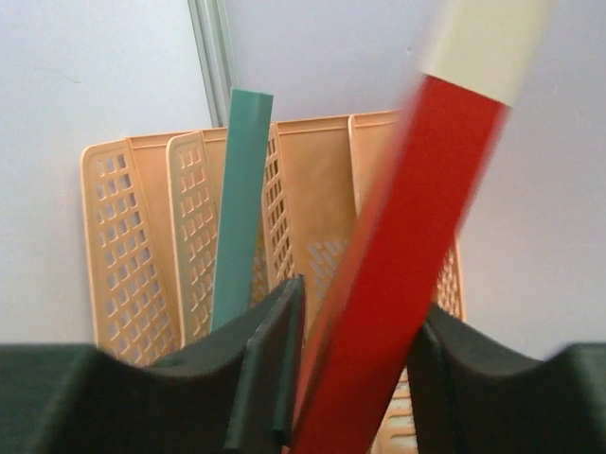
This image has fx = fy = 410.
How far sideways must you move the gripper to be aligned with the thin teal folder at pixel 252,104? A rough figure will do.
Maybe 5 cm left.

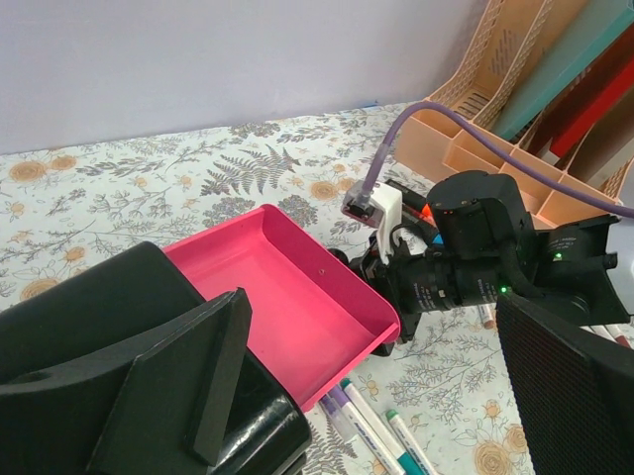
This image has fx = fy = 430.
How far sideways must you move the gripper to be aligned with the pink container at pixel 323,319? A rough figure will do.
Maybe 5 cm left.

